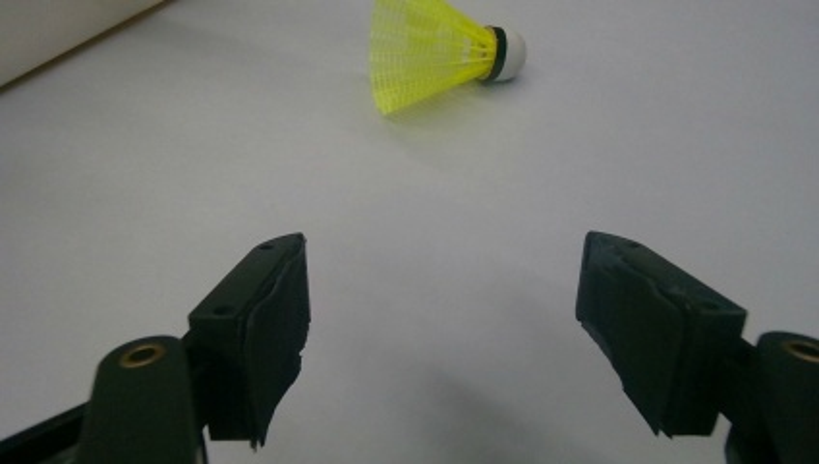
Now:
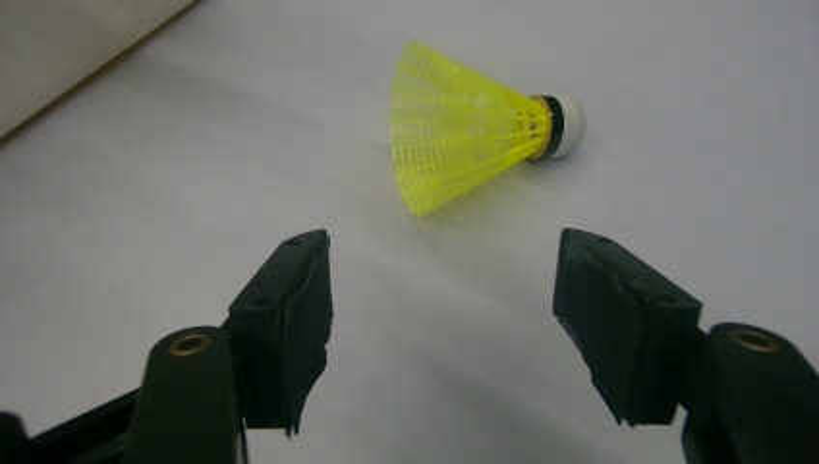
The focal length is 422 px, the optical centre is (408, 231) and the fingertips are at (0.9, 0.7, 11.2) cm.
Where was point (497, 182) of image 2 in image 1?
[455, 100]
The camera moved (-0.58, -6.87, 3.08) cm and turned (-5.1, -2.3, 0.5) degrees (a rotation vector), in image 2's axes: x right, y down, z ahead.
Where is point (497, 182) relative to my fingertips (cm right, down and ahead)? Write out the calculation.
Match in image 1: (455, 100)
Lens distortion: small
Without the rotation = (455, 100) rotated by (5.1, 2.3, -0.5) degrees = (473, 56)
Shift in y = 56 - 182 = -126 px
Pixels from centre = 56 - 231 = -175 px
Depth = (focal length * move down - pixels from centre * move ahead) / shift = (422 * (-6.87) - (-175) * 3.08) / (-126) = (-2899.14 - (-539)) / (-126) = -2360.14 / (-126) = 18.7 cm
Right of the camera = (x - centre x) * depth / focal length = (497 - 408) * 18.7 / 422 = 3.9 cm
Down from the camera = (y - centre y) * depth / focal length = (182 - 231) * 18.7 / 422 = -2.2 cm
Offset = (right, down, depth) - fingertips = (3.9, -2.2, 18.7) - (0.9, 0.7, 11.2) = (3.0, -2.9, 7.5) cm
Between the fingers? no
